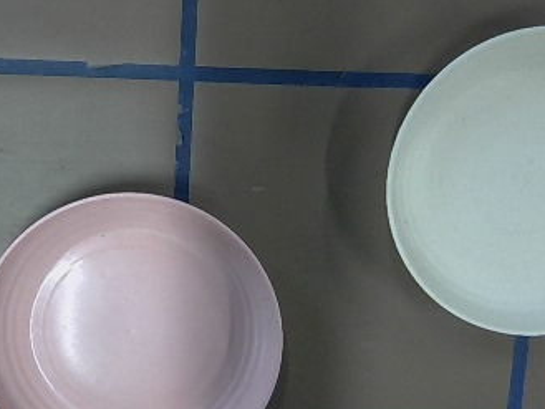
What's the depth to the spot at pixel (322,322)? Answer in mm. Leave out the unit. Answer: 541
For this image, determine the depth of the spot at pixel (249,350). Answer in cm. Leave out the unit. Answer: 52.6
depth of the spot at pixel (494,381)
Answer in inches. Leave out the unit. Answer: 22.3
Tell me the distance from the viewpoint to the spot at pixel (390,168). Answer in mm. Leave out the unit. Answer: 499
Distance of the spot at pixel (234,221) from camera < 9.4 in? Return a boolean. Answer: False
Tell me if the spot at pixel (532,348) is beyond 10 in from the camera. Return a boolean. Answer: True
